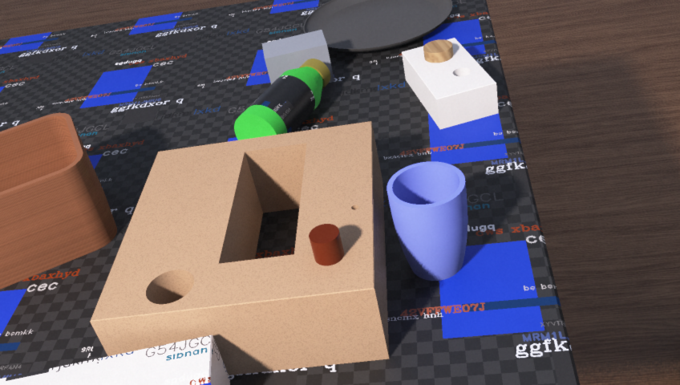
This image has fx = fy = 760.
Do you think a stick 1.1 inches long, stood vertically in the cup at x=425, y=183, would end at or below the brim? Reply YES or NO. YES
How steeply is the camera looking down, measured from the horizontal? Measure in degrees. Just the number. 35
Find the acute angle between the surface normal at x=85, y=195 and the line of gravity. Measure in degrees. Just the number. 90
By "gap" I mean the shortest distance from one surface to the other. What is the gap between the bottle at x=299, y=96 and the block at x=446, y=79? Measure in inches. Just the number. 2.7
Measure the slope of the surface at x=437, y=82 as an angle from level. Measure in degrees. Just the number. 0
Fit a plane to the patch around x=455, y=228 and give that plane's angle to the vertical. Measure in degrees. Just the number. 3
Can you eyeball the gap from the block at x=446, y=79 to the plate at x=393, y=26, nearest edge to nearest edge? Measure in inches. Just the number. 2.2
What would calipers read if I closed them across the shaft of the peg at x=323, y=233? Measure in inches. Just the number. 0.7
